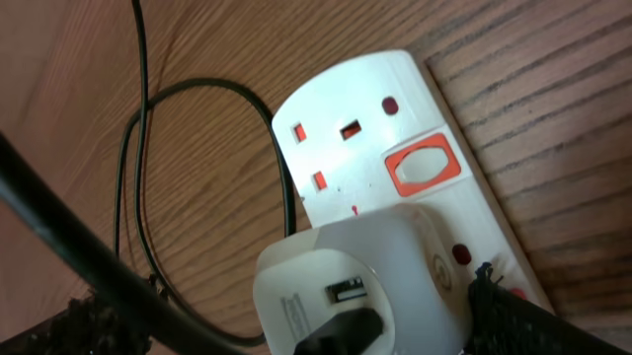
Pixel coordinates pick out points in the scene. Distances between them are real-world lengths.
distance from point (614,317) to point (27,291) is roughly 73.3 centimeters
The vector from point (241,223) to point (246,172) has a length of 3.3 centimeters.
Seen from the camera, point (357,53) lies at a depth of 14.5 centimeters.
The photo places point (211,144) at a depth of 21.3 centimeters.
Relative to the camera, point (241,223) sits at a depth of 20.2 centimeters.
